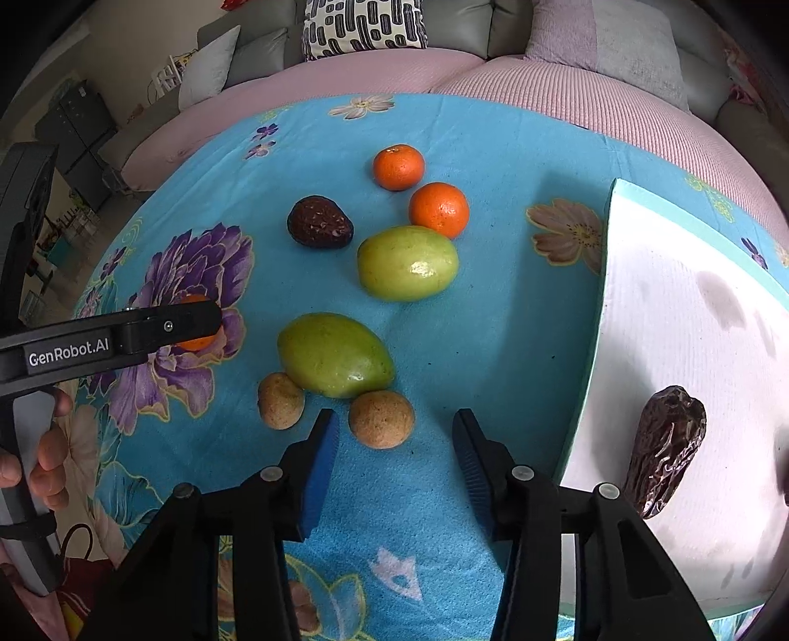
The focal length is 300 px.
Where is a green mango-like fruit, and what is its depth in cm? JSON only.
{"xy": [335, 355], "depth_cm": 11.9}
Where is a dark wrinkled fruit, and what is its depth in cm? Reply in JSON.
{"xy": [319, 222], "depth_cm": 16.9}
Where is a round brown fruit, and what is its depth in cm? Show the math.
Pixel: (380, 419)
Edge pixels: (348, 419), (414, 419)
Size in the image = 414 - 348 = 66 px
Real size: about 2.6 cm
Depth = focal length * real size / size in the image = 300 * 2.6 / 66 = 11.8 cm
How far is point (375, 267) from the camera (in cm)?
13.7
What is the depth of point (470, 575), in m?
0.092
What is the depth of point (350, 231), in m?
0.178
